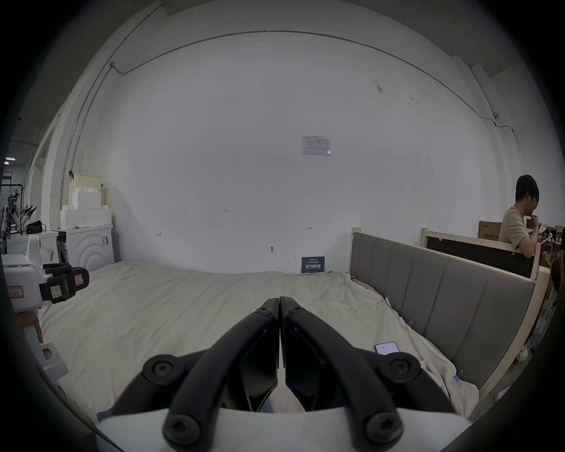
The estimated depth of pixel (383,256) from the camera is 71.8 cm.
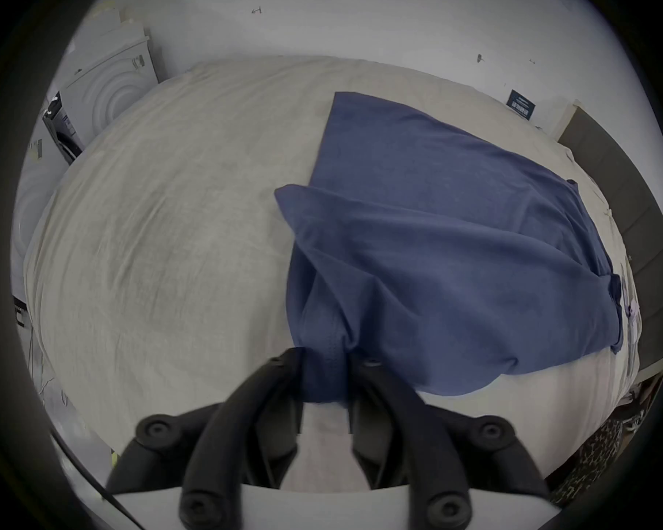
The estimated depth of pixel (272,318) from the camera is 12.1 cm.
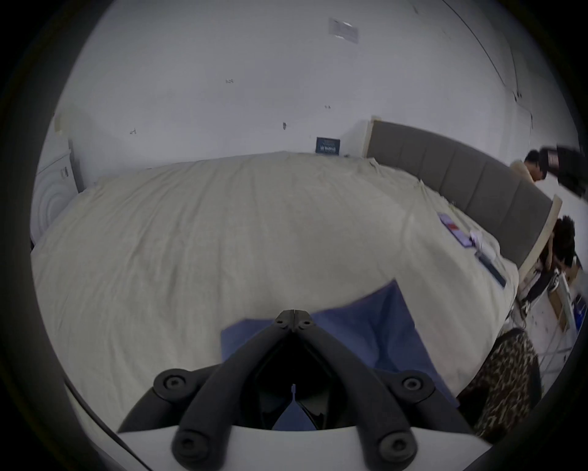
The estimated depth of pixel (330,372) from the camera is 5.5 cm.
